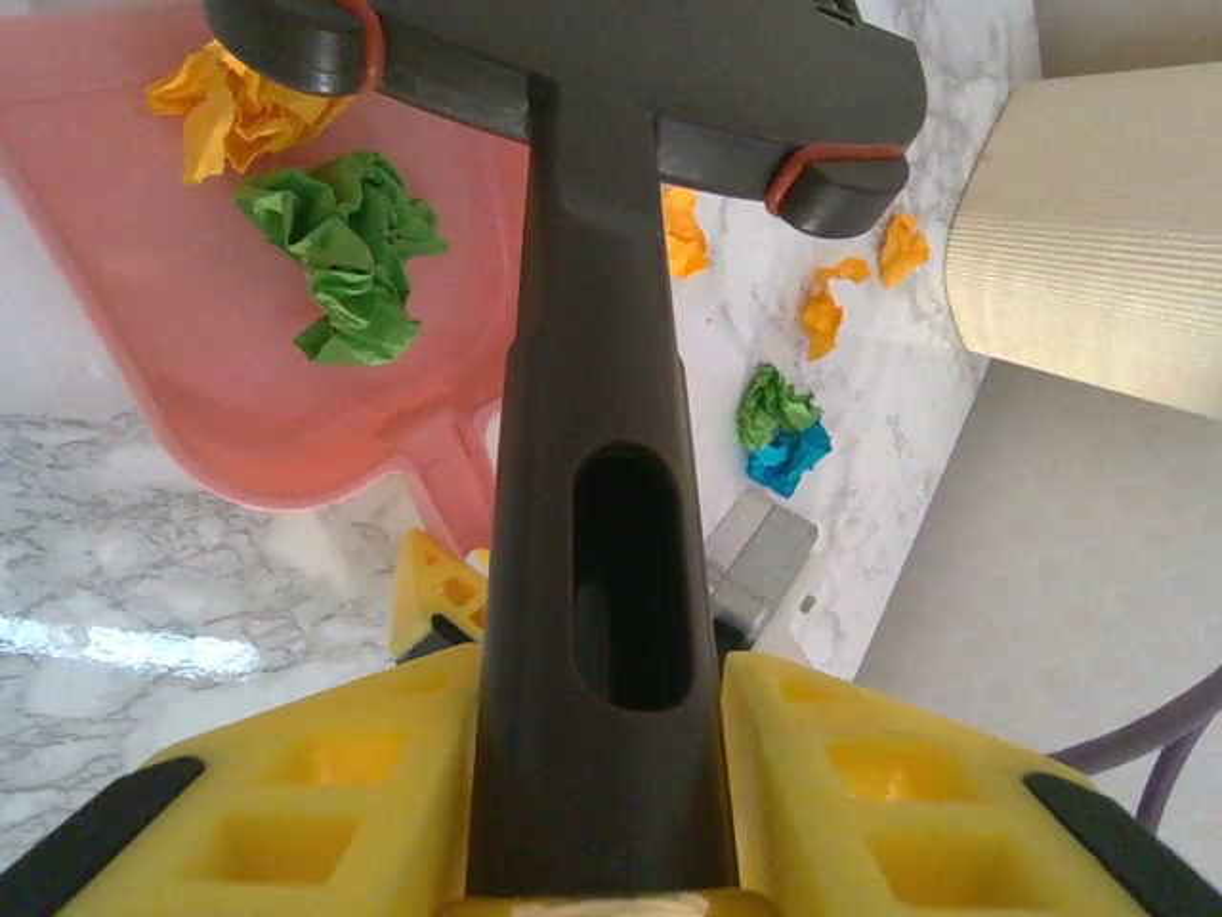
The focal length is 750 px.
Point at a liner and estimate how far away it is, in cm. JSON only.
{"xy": [1098, 232], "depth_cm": 52.4}
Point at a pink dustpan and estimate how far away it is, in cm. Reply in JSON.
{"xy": [209, 383], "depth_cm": 21.3}
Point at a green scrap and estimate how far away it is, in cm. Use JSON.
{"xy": [344, 258], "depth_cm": 19.7}
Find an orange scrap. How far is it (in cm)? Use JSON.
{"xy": [231, 107], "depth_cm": 17.5}
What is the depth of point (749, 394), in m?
0.434
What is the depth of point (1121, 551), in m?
0.722
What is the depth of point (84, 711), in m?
0.220
